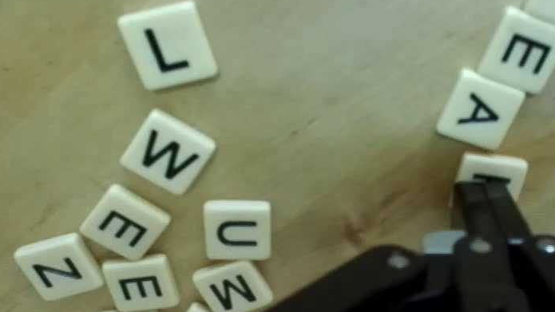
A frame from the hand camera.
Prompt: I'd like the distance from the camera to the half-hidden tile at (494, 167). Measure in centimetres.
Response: Somewhere near 16.2 centimetres.

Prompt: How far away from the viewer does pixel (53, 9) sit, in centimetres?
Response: It's roughly 15.1 centimetres from the lens.

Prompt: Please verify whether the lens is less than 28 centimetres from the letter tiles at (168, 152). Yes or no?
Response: yes

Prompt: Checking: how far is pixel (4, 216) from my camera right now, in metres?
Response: Depth: 0.180 metres.

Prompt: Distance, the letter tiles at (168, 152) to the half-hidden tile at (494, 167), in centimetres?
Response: Best guess: 9.1 centimetres.

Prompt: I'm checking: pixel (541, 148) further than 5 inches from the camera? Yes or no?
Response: yes

